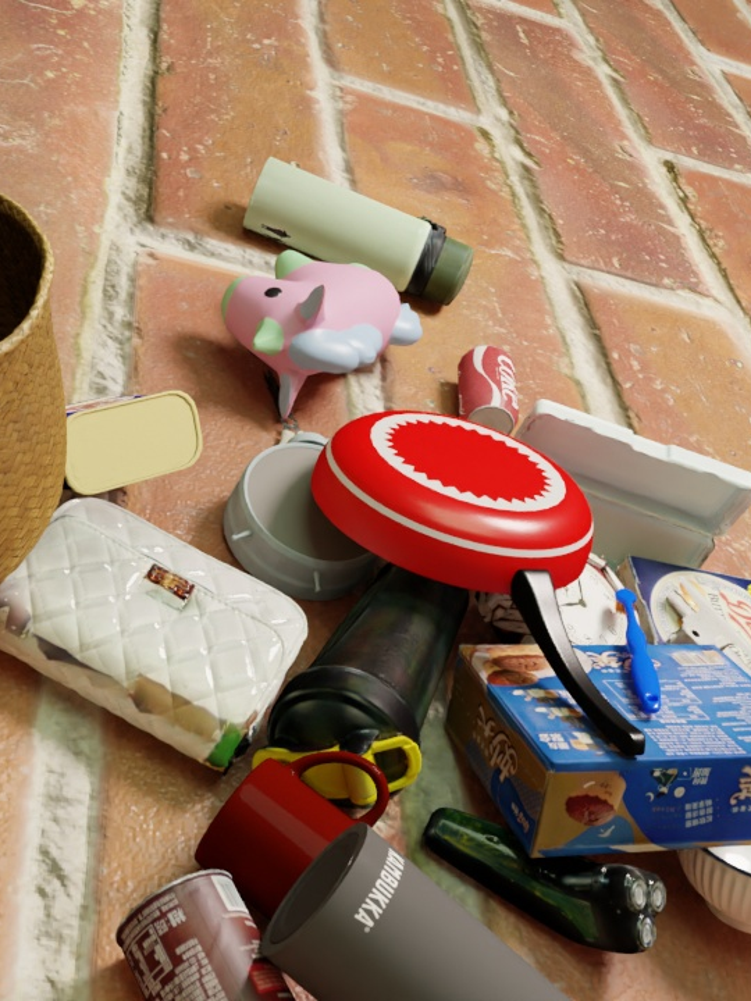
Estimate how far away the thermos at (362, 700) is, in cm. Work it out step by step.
Edges: (403, 569), (326, 797)
True size parallel to the image plane ≈ 16.0 cm
Size in pixels = √((403 - 326)² + (797 - 569)²) = 241 px
Focal length ≈ 1280 px
Depth = focal length × true size / size in pixels = 1280 × 16.0 / 241 = 85.0 cm
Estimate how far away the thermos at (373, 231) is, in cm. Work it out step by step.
Edges: (253, 192), (466, 279)
True size parallel to the image plane ≈ 23.4 cm
Size in pixels = √((466 - 253)² + (279 - 192)²) = 230 px
Depth = focal length × true size / size in pixels = 1280 × 23.4 / 230 = 130.2 cm
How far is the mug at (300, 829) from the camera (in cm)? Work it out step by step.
Edges: (237, 888), (376, 765)
True size parallel to the image plane ≈ 10.7 cm
Size in pixels = √((376 - 237)² + (888 - 765)²) = 186 px
Depth = focal length × true size / size in pixels = 1280 × 10.7 / 186 = 73.6 cm
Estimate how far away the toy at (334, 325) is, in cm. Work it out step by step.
Edges: (253, 354), (383, 276)
True size parallel to the image plane ≈ 13.4 cm
Size in pixels = √((383 - 253)² + (354 - 276)²) = 152 px
Depth = focal length × true size / size in pixels = 1280 × 13.4 / 152 = 112.8 cm
